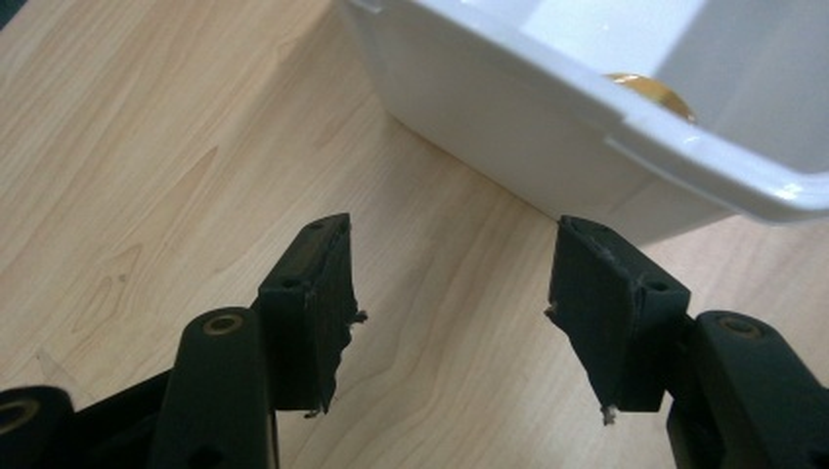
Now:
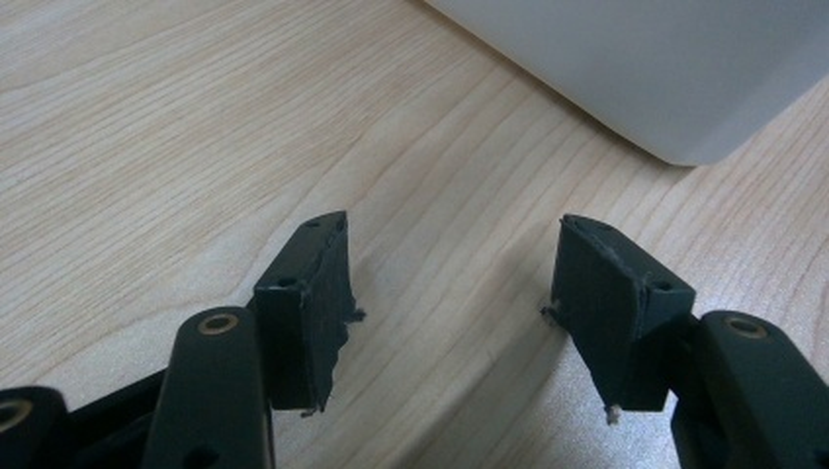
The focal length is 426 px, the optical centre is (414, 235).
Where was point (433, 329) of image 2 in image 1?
[495, 365]
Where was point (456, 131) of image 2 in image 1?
[486, 243]
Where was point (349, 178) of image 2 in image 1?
[433, 287]
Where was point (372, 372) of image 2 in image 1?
[471, 391]
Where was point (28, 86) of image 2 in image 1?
[236, 262]
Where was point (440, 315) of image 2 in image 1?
[498, 357]
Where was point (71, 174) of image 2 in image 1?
hidden
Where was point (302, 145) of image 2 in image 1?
[401, 271]
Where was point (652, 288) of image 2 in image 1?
on the gripper
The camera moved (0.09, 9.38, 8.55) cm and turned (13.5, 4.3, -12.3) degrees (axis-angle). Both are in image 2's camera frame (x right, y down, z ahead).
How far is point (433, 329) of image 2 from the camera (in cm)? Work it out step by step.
Match in image 1: (495, 365)
Lens distortion: small
Without the rotation = (495, 365) rotated by (-13.5, -4.3, 12.3) degrees = (426, 496)
Shift in y = 496 - 329 = 167 px
Pixels from centre = 496 - 235 = 261 px
Depth = (focal length * move down - pixels from centre * move ahead) / shift = (426 * 9.38 - 261 * 8.55) / 167 = (3995.88 - 2231.55) / 167 = 1764.33 / 167 = 10.6 cm
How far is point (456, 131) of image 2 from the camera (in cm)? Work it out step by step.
Match in image 1: (486, 243)
Lens distortion: small
Without the rotation = (486, 243) rotated by (-13.5, -4.3, 12.3) degrees = (441, 357)
Shift in y = 357 - 131 = 226 px
Pixels from centre = 357 - 235 = 122 px
Depth = (focal length * move down - pixels from centre * move ahead) / shift = (426 * 9.38 - 122 * 8.55) / 226 = (3995.88 - 1043.1) / 226 = 2952.78 / 226 = 13.1 cm
